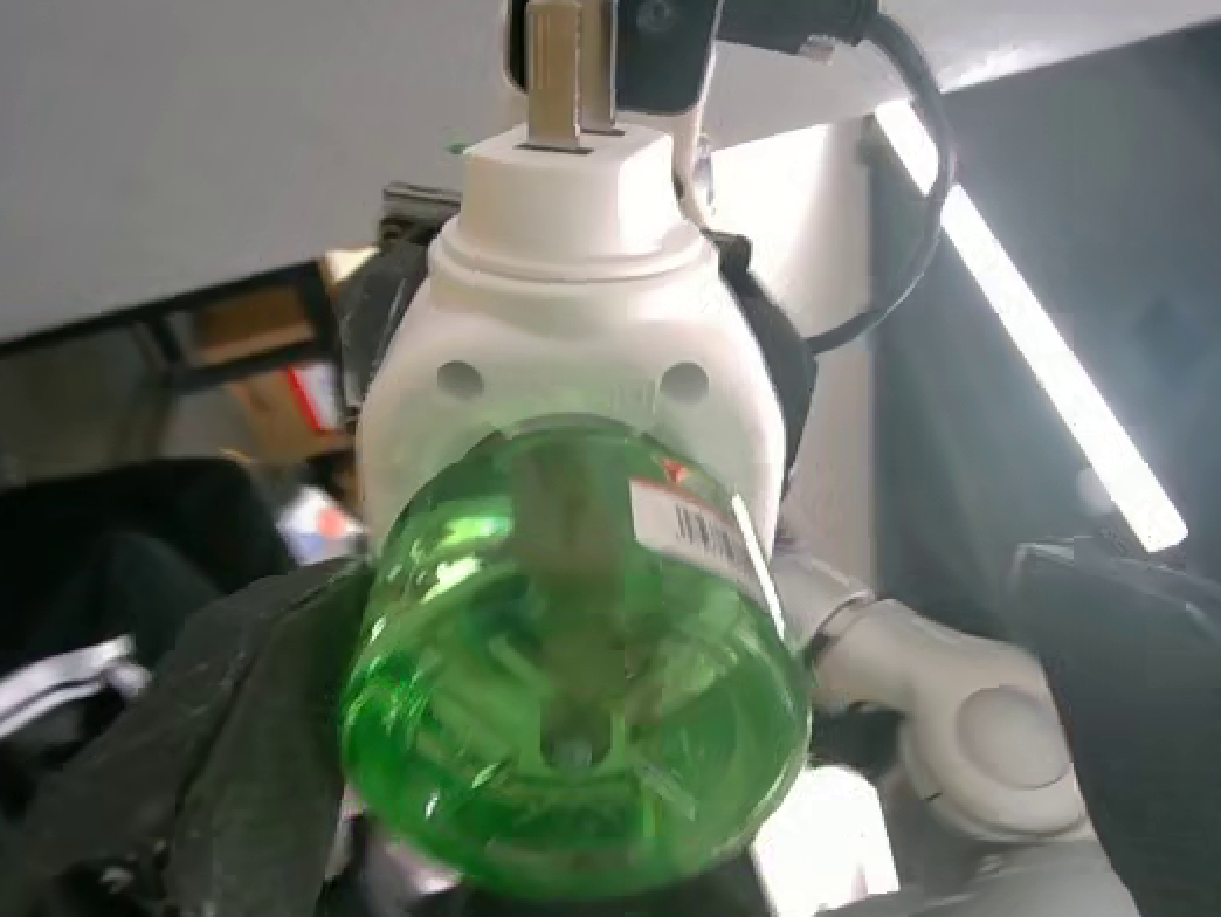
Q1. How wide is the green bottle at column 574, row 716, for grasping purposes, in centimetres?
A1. Looks like 4.1cm.

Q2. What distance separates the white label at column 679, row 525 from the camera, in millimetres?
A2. The depth is 91mm.

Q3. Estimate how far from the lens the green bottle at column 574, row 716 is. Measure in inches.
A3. That's 3.5in.

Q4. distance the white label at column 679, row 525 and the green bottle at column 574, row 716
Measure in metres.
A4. About 0.021m, straight-line.

